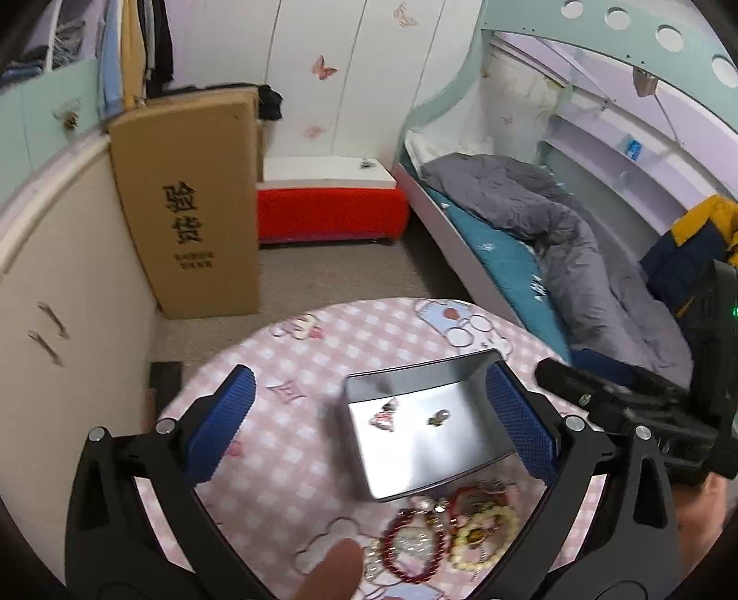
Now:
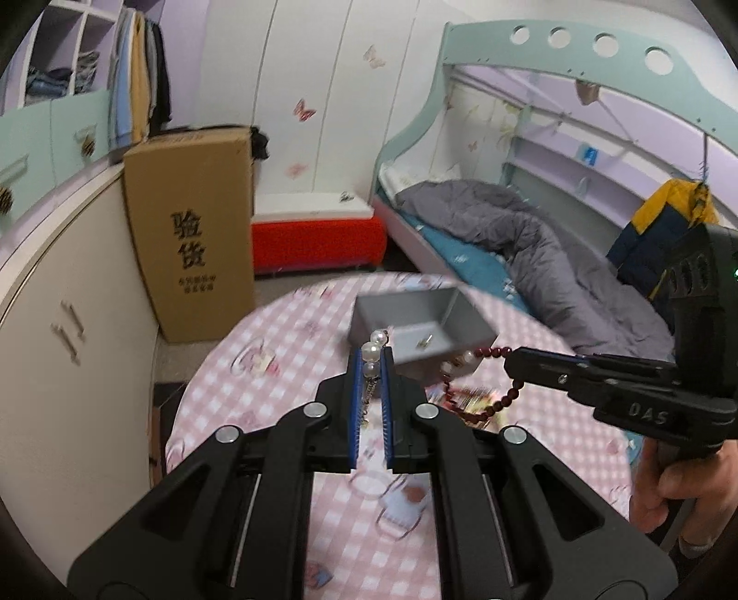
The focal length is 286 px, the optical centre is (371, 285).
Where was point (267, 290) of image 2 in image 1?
[274, 260]
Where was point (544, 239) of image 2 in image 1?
[581, 238]
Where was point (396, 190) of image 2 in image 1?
[422, 161]
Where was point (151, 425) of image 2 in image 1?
[145, 407]
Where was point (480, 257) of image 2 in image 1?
[509, 247]
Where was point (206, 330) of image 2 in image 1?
[205, 306]
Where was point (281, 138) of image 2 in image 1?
[297, 98]
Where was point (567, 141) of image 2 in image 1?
[609, 129]
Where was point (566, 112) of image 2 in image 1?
[611, 98]
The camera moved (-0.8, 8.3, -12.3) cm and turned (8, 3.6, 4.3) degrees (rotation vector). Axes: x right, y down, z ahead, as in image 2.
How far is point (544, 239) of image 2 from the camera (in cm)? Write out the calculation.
Same point in image 1: (581, 238)
Lens distortion: too large to triangulate
Estimated depth ≈ 102.3 cm
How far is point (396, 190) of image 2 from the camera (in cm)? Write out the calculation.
Same point in image 1: (422, 161)
Lens distortion: too large to triangulate
Estimated depth ≈ 155.0 cm
